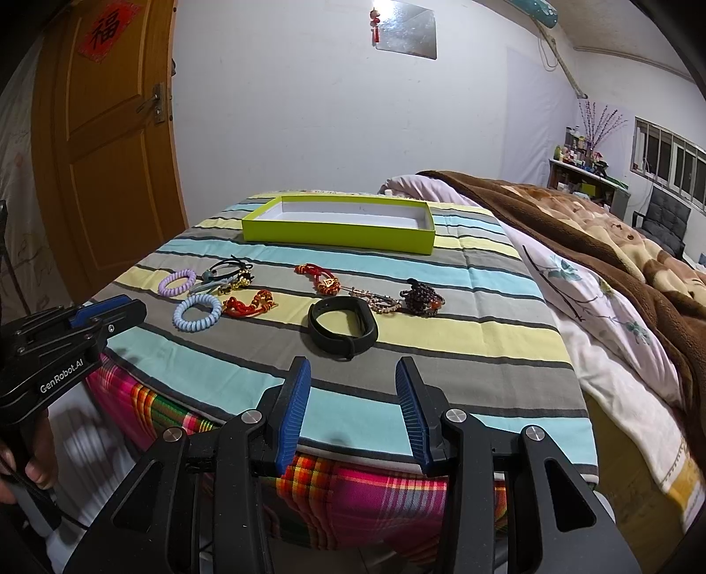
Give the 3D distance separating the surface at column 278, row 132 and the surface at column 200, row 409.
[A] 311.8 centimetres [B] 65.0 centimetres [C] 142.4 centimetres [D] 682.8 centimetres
C
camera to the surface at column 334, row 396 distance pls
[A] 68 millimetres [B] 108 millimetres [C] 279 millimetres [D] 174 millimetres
D
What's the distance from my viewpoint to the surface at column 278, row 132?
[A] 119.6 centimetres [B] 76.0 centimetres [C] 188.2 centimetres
A
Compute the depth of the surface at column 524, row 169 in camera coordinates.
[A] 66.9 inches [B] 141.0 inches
A
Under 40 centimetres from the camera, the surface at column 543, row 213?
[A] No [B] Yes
A
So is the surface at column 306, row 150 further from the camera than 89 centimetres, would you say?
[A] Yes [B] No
A
